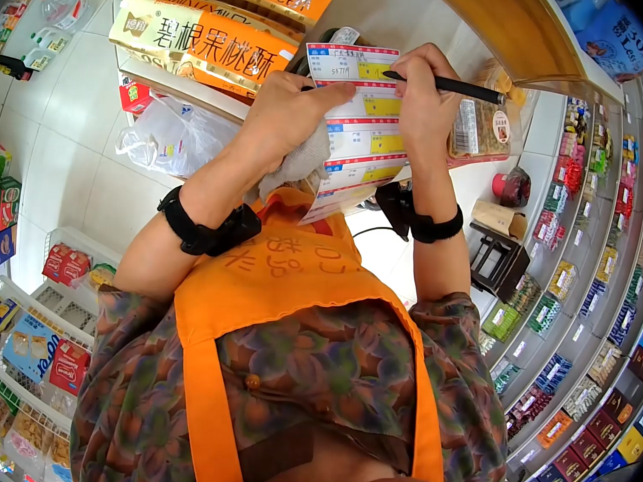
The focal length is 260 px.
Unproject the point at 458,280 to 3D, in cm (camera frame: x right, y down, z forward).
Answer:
(16.3, 4.7, 27.9)

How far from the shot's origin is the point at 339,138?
8.85 inches

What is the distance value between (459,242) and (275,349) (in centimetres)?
22.6

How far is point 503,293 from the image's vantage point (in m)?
1.356

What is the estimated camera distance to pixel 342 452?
0.400 ft

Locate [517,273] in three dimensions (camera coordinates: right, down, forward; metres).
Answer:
(1.244, 0.197, 1.295)

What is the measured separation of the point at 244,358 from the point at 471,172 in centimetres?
180.9

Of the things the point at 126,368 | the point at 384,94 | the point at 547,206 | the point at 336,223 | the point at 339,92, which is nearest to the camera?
the point at 126,368

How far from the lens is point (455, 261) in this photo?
0.272 metres

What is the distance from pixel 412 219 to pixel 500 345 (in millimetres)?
1773

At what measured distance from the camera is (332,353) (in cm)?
18.0

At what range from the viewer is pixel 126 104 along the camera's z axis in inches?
17.11

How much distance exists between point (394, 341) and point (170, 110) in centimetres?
52.5

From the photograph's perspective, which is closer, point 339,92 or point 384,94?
point 339,92

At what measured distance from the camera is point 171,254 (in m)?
0.210

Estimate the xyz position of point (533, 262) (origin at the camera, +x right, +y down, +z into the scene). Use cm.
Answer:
(141.2, 13.8, 130.2)

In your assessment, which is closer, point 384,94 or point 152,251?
point 152,251

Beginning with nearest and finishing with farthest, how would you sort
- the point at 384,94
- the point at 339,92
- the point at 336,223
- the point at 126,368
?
the point at 126,368 < the point at 339,92 < the point at 384,94 < the point at 336,223

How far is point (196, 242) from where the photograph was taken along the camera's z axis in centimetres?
21.7

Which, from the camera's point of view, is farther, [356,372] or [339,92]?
[339,92]

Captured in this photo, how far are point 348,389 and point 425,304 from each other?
190 mm

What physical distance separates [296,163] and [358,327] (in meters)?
0.147

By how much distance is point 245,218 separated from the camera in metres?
0.264
